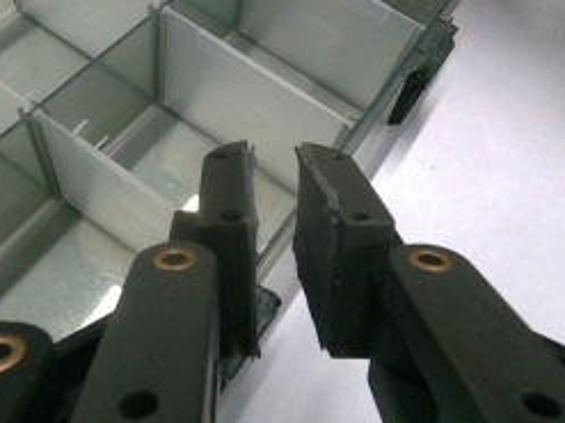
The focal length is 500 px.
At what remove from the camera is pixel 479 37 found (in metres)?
0.23

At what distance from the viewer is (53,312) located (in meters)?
0.13

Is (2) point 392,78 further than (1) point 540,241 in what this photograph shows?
No

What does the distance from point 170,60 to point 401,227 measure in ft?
0.30

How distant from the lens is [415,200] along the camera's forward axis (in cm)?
17.8

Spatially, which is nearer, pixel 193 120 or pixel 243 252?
pixel 243 252

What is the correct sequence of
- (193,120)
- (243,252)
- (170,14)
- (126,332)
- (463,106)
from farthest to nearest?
(463,106) → (193,120) → (170,14) → (243,252) → (126,332)

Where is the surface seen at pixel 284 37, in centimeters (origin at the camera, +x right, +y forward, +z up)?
(0.0, 18.6, 6.4)

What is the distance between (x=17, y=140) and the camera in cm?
11.4

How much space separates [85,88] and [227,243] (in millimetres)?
72

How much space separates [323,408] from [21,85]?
14.1 centimetres

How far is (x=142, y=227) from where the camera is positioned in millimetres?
125

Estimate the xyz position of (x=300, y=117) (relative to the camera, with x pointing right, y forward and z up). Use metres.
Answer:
(0.005, 0.138, 0.026)

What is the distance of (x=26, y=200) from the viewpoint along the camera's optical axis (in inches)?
5.27

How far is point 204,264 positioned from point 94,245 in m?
0.08

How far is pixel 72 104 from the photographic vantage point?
0.12m

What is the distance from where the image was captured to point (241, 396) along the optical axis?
0.432 ft

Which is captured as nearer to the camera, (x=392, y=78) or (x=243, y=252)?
(x=243, y=252)

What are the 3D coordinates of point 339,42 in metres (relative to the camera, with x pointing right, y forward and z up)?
(0.019, 0.175, 0.058)

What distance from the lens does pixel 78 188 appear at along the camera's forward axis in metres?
0.13

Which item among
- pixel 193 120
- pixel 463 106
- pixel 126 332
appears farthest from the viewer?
pixel 463 106

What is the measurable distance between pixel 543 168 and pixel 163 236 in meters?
0.15
